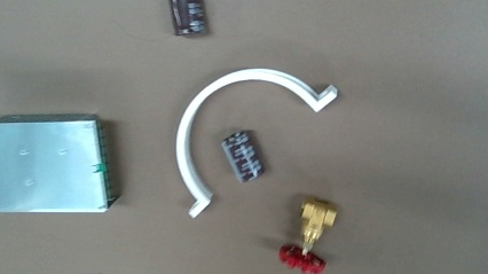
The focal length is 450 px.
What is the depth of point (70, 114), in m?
0.476
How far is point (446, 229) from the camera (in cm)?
48.4
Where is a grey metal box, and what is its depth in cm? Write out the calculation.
Location: (41, 161)
Edges: (42, 115), (42, 211)
Apparent size = 211 - 115 = 96 px
True size ~ 10.2 cm
Distance = focal length * true size / apparent size = 450 * 10.2 / 96 = 47.8 cm
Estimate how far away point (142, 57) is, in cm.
45.6
